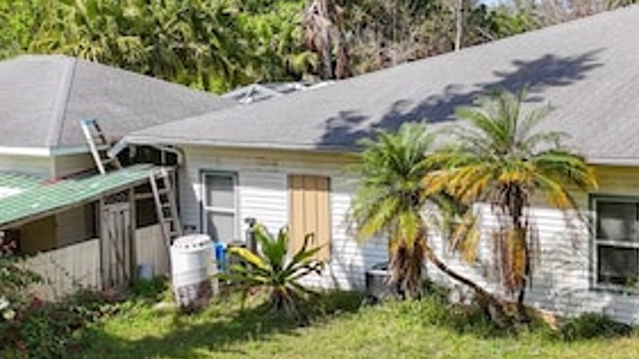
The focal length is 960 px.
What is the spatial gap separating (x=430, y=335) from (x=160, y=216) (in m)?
5.51

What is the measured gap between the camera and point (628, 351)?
36.9 ft

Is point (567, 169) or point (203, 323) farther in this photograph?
point (203, 323)

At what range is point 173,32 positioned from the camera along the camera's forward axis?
26361 mm

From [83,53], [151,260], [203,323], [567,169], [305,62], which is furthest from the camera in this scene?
[305,62]

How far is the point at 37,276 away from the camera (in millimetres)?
12828

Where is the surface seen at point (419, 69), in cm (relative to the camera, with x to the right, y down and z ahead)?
(176, -192, 1691)

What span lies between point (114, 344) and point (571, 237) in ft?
19.8

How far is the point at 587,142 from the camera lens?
1192 centimetres

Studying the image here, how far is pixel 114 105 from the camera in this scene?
1794 cm

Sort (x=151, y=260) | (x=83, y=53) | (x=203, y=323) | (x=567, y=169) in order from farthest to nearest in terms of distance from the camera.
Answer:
(x=83, y=53) → (x=151, y=260) → (x=203, y=323) → (x=567, y=169)

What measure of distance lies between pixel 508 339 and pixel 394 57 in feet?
79.8

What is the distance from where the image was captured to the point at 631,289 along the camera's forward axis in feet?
39.5

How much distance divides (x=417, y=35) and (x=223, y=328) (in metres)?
25.3

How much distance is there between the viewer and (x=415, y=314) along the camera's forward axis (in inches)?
515

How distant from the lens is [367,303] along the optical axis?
14.1m

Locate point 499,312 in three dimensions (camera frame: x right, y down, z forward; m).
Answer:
(2.35, 1.74, 12.41)

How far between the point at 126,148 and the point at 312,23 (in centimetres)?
1885

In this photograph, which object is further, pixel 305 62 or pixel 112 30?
pixel 305 62

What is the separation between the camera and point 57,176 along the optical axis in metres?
15.9

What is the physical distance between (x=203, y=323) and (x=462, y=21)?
26866 mm

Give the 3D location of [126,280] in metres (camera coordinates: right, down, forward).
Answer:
(-2.98, 1.60, 15.55)

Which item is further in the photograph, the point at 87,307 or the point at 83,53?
the point at 83,53
